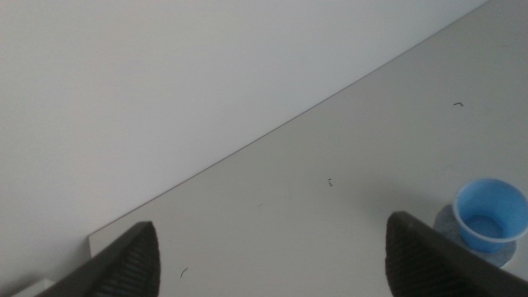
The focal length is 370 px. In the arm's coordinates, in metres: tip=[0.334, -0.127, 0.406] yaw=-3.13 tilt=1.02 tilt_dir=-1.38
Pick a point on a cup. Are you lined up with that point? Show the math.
Cup: at (491, 215)
Going straight down, the gripper lands: below the picture
Error right in the picture ≈ 0.169 m
Error up in the picture ≈ 0.149 m
Picture right, in the arm's axes = (cos(yaw), sin(yaw)) = (cos(-3.13), sin(-3.13)) = (-1.000, -0.012)
Picture up, in the arm's axes = (-sin(yaw), cos(yaw)) = (0.012, -1.000)
Move = error right × picture right + error up × picture up = 0.169 × (-1.000, -0.012) + 0.149 × (0.012, -1.000) = (-0.167, -0.151) m
Target = tip + move = (0.334, -0.127) + (-0.167, -0.151) = (0.167, -0.278) m
Distance to move = √((-0.167)² + (-0.151)²) = 0.225 m
Lined up (within 0.02 m)? 0.225 ≥ 0.02, so no
